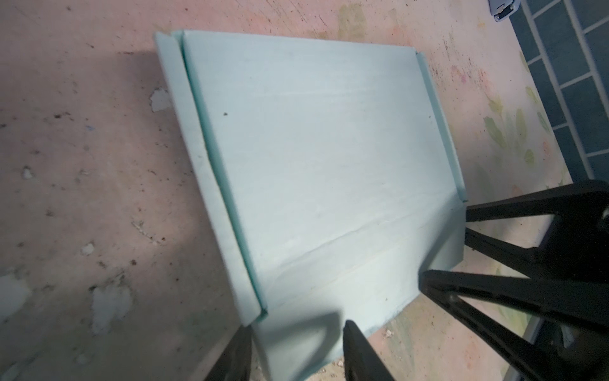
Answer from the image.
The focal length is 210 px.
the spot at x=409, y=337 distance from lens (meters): 0.159
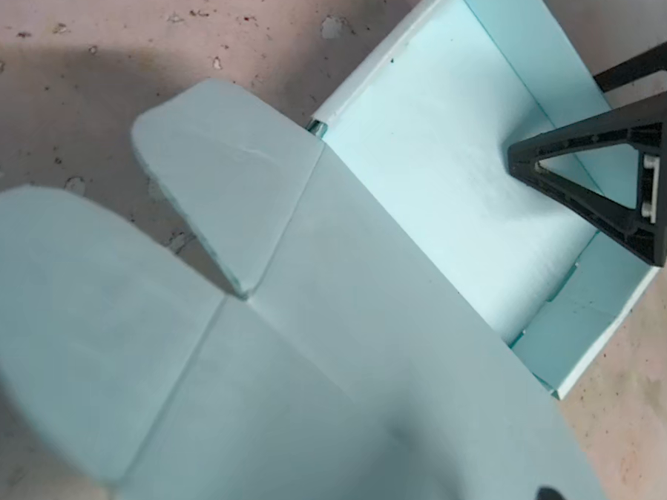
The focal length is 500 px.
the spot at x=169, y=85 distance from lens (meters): 0.199
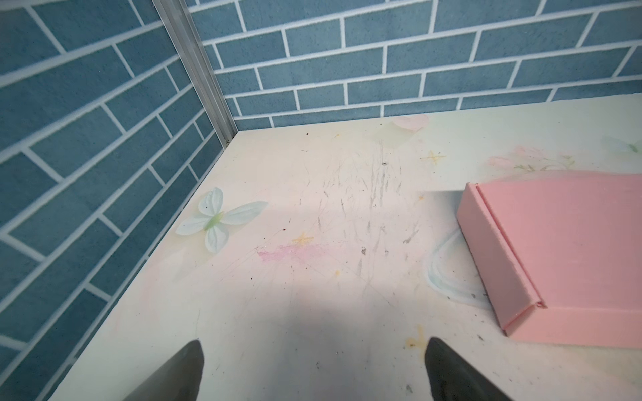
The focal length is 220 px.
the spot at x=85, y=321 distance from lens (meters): 0.257
